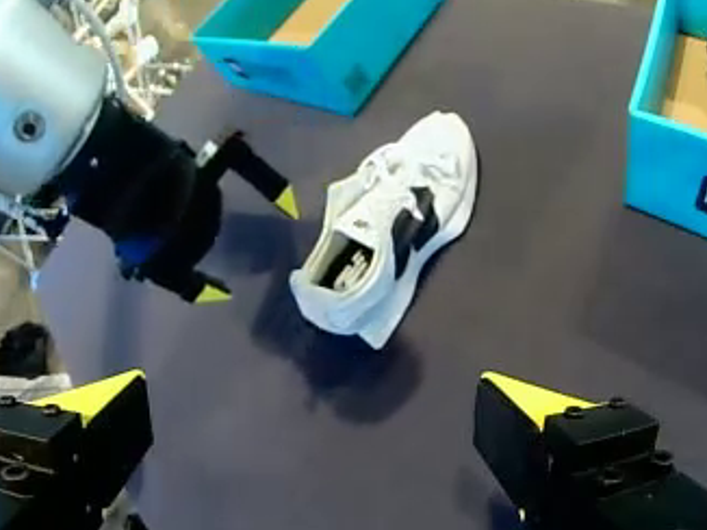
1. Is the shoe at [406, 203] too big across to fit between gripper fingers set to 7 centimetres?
Yes.
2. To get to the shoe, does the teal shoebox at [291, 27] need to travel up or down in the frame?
down
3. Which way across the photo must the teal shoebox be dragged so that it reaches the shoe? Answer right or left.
right
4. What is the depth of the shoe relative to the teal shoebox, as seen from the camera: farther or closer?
closer
